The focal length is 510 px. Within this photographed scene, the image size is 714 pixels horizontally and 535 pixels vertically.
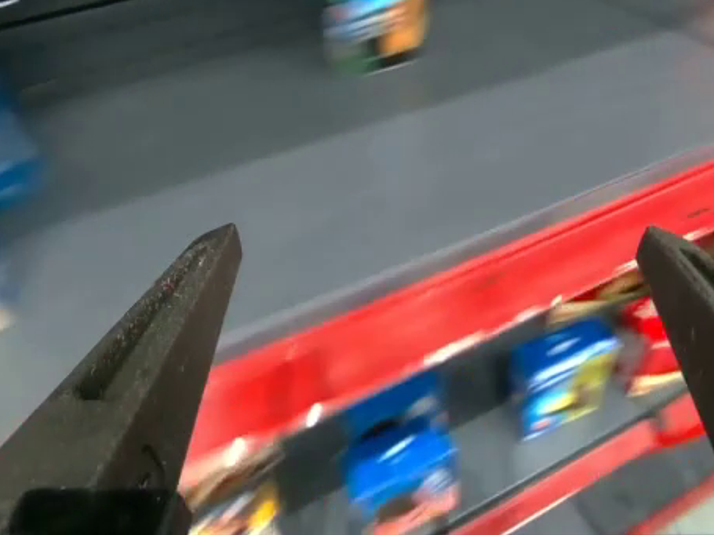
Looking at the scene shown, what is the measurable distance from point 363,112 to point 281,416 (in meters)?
0.188

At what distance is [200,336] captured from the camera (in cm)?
10.4

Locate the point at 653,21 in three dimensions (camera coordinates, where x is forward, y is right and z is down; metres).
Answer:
(0.344, 0.207, -0.172)

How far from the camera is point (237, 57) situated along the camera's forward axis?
1.239 feet

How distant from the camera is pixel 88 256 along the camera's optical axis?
0.248m

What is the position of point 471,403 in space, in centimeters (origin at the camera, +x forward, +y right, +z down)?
(58.2, 13.2, 15.6)

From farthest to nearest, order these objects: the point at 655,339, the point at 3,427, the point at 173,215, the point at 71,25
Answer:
the point at 655,339 → the point at 71,25 → the point at 173,215 → the point at 3,427

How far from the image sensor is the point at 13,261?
0.253 m

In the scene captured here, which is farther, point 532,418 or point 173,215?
point 532,418

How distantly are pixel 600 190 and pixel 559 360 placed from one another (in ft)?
0.958

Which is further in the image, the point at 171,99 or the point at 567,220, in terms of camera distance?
the point at 171,99

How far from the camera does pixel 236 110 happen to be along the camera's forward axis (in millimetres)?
327

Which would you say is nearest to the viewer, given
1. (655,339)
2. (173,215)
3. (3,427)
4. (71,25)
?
(3,427)

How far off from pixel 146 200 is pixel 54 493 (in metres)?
0.228

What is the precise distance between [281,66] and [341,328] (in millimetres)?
229

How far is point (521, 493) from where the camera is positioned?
0.524m

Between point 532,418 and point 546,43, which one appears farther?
point 532,418

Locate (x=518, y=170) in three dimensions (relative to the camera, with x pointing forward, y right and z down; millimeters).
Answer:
(255, 82, -49)

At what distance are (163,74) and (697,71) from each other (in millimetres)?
349

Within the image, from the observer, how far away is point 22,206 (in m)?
0.284

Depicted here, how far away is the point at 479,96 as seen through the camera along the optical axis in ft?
1.007

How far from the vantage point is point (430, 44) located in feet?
1.171

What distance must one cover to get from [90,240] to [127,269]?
0.110 ft
